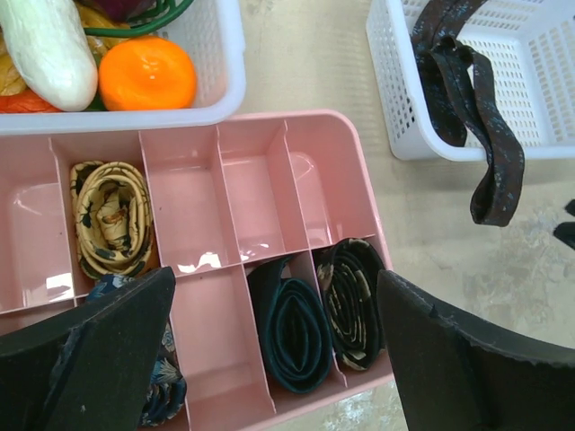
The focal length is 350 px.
Is the pink tray at <250, 189> left or right of the gripper, and by how much (mm)? Number only. Count right as positive. -> -35
how far forward must the claw go to be level with the pink tray at <250, 189>
Answer in mm. Number only. -> 181
